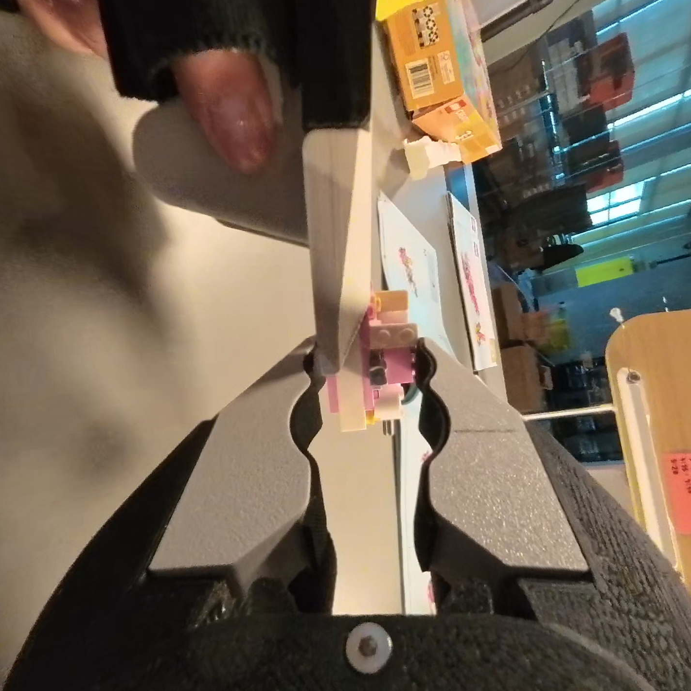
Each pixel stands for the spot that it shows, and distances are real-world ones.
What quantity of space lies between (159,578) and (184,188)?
0.293ft

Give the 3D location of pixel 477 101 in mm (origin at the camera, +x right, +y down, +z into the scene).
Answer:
(154, -279, 468)

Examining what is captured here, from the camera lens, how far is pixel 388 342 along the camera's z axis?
130mm

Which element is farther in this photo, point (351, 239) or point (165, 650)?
point (351, 239)

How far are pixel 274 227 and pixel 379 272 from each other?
0.704 ft

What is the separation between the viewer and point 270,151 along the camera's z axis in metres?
0.10

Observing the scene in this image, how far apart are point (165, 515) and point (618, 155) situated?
5434 millimetres

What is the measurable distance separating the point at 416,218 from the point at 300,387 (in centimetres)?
35.0

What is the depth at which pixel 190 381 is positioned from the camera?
158 millimetres

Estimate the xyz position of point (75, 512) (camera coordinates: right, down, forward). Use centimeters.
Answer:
(-7.9, 5.0, 11.7)

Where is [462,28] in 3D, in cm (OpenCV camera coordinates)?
(13.4, -35.5, 46.5)

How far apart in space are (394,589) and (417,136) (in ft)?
1.52

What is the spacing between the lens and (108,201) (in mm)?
149

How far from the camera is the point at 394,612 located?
23.7 cm

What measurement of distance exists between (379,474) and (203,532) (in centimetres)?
20.3

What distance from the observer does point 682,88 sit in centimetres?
422.4

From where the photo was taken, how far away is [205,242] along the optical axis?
0.593 feet

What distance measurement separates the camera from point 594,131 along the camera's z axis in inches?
149.41

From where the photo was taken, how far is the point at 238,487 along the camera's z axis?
77mm
